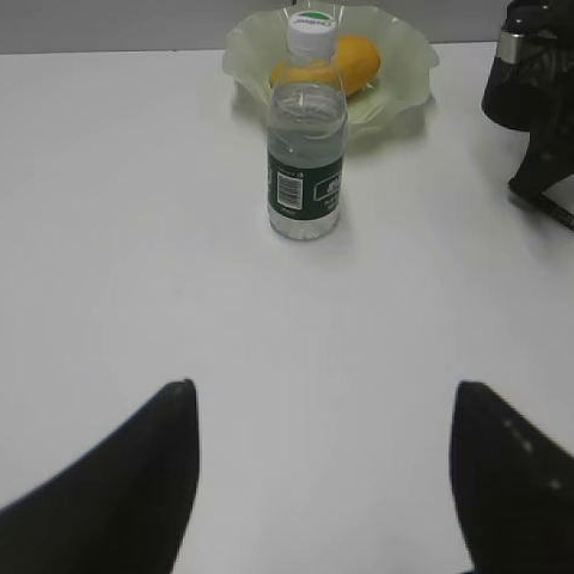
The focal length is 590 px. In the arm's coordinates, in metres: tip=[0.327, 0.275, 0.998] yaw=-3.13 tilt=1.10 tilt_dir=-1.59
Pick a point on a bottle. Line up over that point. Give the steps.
Bottle: at (307, 104)
Going straight down, the gripper lands: below the image
Error right in the image ≈ 0.000 m
Error up in the image ≈ 0.284 m
Image right, in the arm's axes = (cos(yaw), sin(yaw)) = (cos(-3.13), sin(-3.13)) = (-1.000, -0.012)
Image up, in the arm's axes = (-sin(yaw), cos(yaw)) = (0.012, -1.000)
Move = error right × image right + error up × image up = 0.000 × (-1.000, -0.012) + 0.284 × (0.012, -1.000) = (0.003, -0.284) m
Target = tip + move = (0.327, 0.275) + (0.003, -0.284) = (0.330, -0.009) m
Distance to move = √(0.003² + (-0.284)²) = 0.284 m
Lined up already (within 0.02 m)? 0.284 ≥ 0.02, so no
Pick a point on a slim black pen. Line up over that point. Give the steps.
Slim black pen: at (542, 202)
Going straight down, the gripper lands: below the image
Error right in the image ≈ 0.204 m
Error up in the image ≈ 0.321 m
Image right, in the arm's axes = (cos(yaw), sin(yaw)) = (cos(-3.13), sin(-3.13)) = (-1.000, -0.012)
Image up, in the arm's axes = (-sin(yaw), cos(yaw)) = (0.012, -1.000)
Move = error right × image right + error up × image up = 0.204 × (-1.000, -0.012) + 0.321 × (0.012, -1.000) = (-0.200, -0.323) m
Target = tip + move = (0.327, 0.275) + (-0.200, -0.323) = (0.127, -0.048) m
Distance to move = √((-0.200)² + (-0.323)²) = 0.380 m
Lined up already (within 0.02 m)? 0.380 ≥ 0.02, so no
